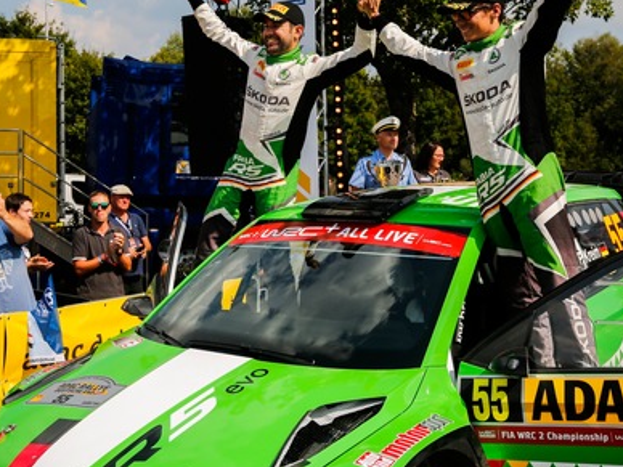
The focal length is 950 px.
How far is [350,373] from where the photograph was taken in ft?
11.5

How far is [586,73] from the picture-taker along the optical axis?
3033 inches

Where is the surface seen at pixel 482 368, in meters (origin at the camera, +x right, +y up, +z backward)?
(0.66, -0.52, -3.69)

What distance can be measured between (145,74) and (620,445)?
11743 millimetres

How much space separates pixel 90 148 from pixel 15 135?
1226 mm

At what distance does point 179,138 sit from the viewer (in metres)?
14.4

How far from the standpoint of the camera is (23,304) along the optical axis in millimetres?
7027

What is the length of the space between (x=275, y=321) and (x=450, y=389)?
788 millimetres

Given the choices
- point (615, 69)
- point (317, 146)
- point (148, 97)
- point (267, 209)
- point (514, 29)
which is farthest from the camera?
point (615, 69)

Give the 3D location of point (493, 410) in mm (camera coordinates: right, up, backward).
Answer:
(691, -668, -3659)

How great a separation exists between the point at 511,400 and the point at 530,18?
220 centimetres

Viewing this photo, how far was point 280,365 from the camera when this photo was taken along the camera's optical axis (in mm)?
3601

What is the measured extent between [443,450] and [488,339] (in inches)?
20.5

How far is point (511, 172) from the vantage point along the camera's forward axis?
15.9 feet

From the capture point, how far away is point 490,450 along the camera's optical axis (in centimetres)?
366

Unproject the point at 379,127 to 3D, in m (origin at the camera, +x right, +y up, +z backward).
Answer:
(0.70, 1.09, -9.72)

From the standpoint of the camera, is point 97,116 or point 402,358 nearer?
point 402,358

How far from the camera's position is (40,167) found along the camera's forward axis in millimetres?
13193

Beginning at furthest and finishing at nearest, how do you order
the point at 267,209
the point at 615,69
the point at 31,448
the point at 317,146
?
the point at 615,69 → the point at 317,146 → the point at 267,209 → the point at 31,448

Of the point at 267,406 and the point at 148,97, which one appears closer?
the point at 267,406

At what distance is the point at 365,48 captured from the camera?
5970mm

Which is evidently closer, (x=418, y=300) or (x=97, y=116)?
(x=418, y=300)

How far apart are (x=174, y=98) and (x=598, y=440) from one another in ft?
37.8
